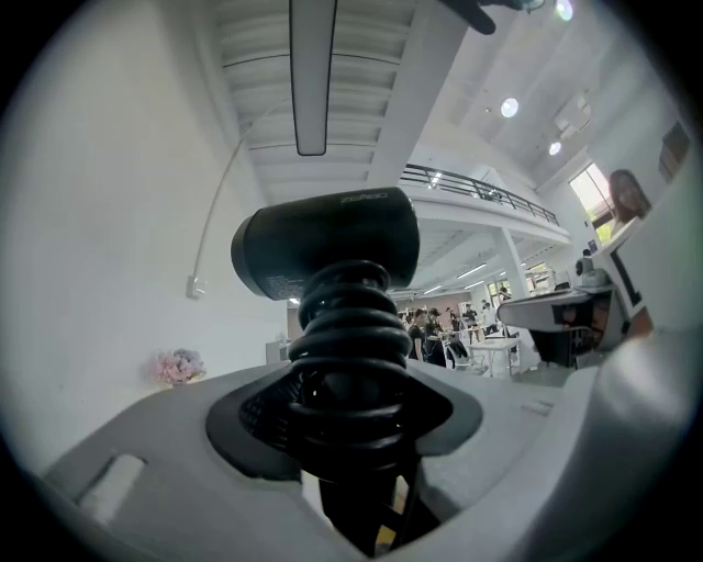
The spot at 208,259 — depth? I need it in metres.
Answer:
0.705 metres from the camera.
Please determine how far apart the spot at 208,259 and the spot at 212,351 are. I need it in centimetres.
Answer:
They're about 47.8 centimetres apart.
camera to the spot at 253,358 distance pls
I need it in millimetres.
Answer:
I'd estimate 1116 millimetres.
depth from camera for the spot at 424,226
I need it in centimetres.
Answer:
It's 217.8 centimetres away.
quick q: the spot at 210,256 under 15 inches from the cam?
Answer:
No.
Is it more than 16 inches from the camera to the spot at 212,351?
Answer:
Yes.
